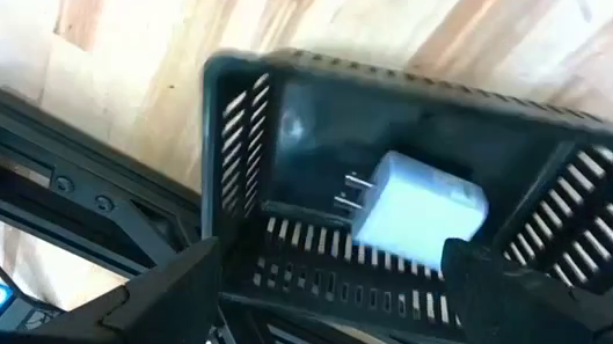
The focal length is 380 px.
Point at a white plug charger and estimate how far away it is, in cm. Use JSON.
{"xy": [418, 209], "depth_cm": 15.2}
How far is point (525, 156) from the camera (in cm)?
15.6
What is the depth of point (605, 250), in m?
0.134
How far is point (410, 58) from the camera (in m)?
0.139
